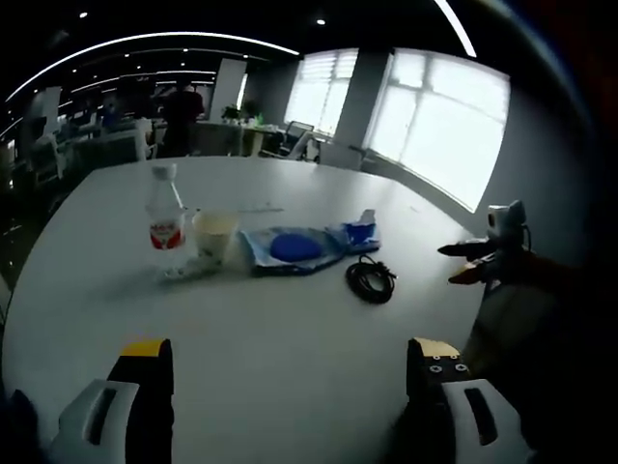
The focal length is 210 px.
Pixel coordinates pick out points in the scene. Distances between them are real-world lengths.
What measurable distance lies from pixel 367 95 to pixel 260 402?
3362 millimetres

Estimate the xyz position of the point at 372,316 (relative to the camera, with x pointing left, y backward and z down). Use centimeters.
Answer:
(-11.8, -31.4, 12.1)

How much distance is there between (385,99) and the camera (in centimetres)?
218.9

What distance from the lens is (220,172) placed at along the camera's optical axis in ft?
2.234

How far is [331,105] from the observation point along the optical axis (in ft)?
9.839

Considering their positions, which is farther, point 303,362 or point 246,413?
point 303,362

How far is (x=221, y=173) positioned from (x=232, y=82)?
198.03 inches

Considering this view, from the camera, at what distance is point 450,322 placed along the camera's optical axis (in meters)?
0.325

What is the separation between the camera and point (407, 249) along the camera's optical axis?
0.511m

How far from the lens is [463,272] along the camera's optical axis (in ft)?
0.860

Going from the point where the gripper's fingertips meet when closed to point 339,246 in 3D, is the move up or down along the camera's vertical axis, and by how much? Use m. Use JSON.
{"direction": "up", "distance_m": 0.044}

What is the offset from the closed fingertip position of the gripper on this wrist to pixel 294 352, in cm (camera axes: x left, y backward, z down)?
(0.7, -12.0, 9.2)

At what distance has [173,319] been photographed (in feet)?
0.774

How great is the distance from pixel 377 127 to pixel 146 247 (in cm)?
307.2

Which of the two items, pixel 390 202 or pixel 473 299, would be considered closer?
pixel 473 299

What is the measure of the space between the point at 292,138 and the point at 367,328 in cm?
290.4

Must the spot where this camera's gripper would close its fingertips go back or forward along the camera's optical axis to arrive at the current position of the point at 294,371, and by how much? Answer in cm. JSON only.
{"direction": "forward", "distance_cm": 9.8}

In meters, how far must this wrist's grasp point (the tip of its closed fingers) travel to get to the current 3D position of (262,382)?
0.146

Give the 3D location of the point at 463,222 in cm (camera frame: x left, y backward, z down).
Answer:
(-169.4, -162.6, -22.3)

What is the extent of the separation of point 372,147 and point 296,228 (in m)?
2.777

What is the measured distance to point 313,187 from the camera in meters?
0.716

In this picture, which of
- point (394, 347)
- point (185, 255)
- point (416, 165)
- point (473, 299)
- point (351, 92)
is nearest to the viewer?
point (394, 347)

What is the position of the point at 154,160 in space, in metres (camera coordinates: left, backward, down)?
(0.691, -0.715, -0.389)

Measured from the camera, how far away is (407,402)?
193mm

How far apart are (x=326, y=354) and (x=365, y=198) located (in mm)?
634

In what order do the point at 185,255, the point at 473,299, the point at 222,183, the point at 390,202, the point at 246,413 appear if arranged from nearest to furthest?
the point at 246,413
the point at 185,255
the point at 473,299
the point at 222,183
the point at 390,202

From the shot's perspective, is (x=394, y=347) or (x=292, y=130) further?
(x=292, y=130)
